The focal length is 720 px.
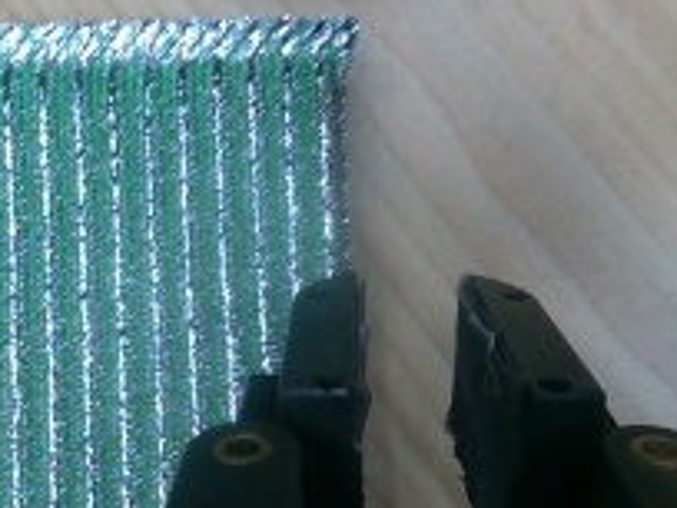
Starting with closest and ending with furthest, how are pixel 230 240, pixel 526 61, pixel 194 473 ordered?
1. pixel 194 473
2. pixel 230 240
3. pixel 526 61

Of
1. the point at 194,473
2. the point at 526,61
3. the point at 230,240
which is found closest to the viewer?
the point at 194,473

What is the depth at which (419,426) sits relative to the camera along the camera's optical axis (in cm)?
13.9

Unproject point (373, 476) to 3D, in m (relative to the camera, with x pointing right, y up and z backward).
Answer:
(0.007, -0.043, -0.138)

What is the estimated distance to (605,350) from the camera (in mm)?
144

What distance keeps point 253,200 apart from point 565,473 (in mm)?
77

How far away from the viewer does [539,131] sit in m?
0.15

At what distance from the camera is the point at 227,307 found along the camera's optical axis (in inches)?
5.04

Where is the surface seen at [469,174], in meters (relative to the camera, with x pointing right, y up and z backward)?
(0.026, 0.016, -0.148)

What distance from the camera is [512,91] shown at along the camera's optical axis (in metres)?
0.15

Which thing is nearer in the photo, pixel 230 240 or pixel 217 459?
pixel 217 459

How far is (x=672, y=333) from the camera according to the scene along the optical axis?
0.476 feet

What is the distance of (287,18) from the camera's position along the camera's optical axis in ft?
0.48

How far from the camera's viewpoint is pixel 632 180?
0.15 meters

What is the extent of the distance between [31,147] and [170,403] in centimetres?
5.8

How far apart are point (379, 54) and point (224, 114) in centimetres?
3.7

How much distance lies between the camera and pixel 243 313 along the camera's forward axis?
12.8 cm

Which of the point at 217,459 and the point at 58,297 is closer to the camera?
the point at 217,459

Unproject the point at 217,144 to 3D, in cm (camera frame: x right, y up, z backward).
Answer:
(-2.2, 2.0, -13.2)

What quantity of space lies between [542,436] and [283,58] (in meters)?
0.10

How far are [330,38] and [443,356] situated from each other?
0.07 m

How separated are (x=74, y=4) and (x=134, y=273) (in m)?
0.06
